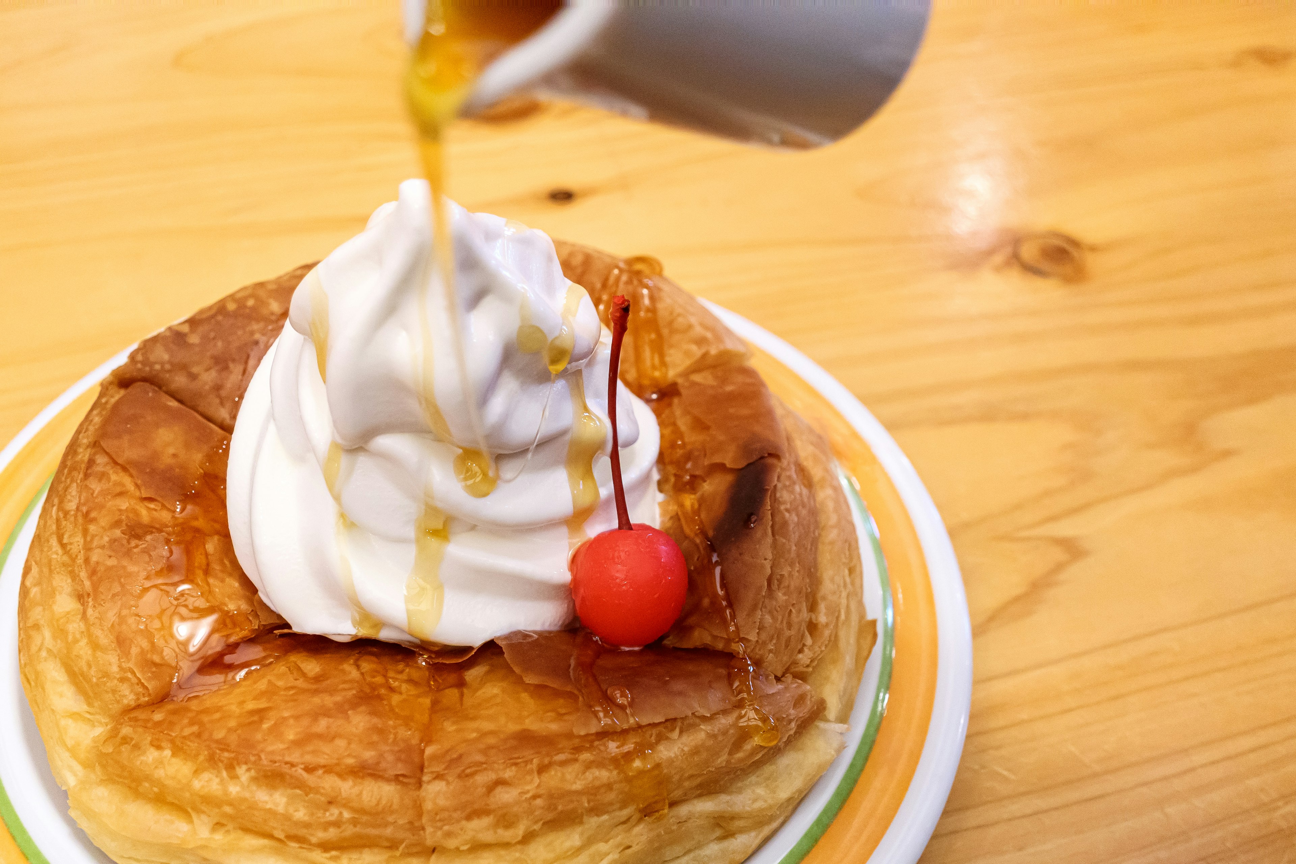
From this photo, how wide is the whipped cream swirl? 0.075m
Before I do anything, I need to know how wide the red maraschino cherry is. 0.019m
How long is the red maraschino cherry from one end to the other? 0.061m
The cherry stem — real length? 0.042m
